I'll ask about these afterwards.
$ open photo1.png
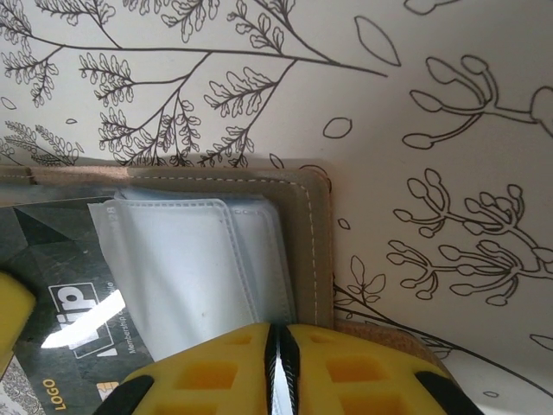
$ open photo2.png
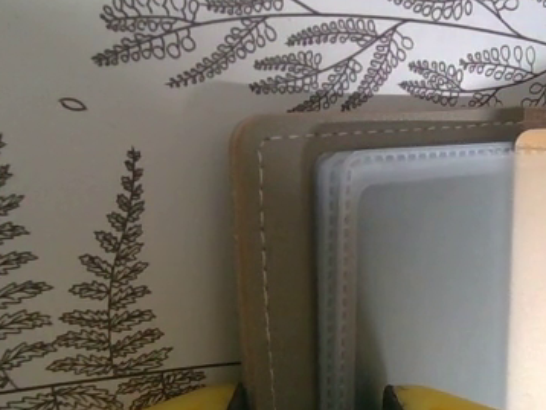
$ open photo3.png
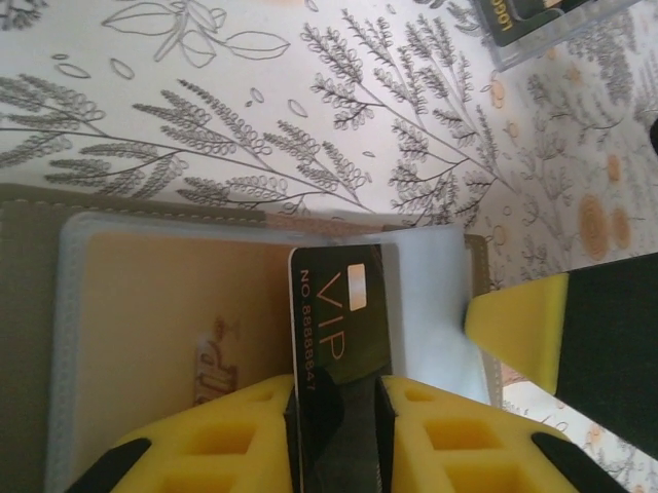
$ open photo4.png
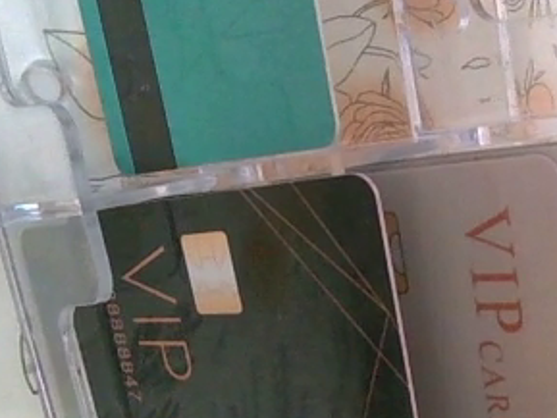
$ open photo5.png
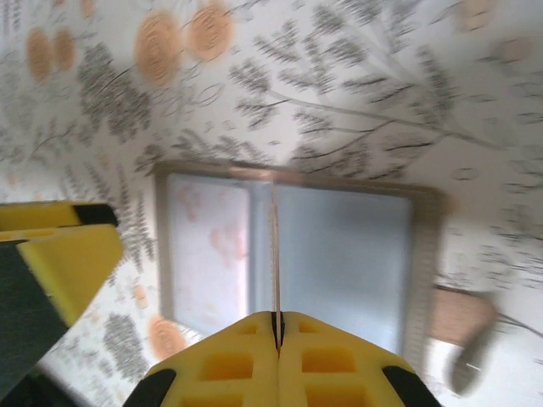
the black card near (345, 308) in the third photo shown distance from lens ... 10 centimetres.
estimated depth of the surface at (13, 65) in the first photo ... 10 centimetres.
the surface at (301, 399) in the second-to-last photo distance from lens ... 9 centimetres.
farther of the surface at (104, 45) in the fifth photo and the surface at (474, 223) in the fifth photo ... The surface at (104, 45) in the fifth photo.
